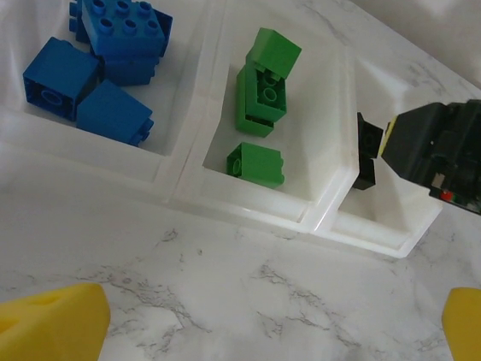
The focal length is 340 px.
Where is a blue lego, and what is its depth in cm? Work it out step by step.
Location: (94, 63)
Edge pixels: (42, 108), (79, 49)
Apparent size = √((79 - 42)² + (108 - 49)²) = 70 px
Actual size ≈ 4.8 cm
Depth = focal length · actual size / apparent size = 340 · 4.8 / 70 = 23.3 cm
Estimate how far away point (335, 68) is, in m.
0.31
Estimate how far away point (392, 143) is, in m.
0.27
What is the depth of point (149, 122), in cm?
24.8
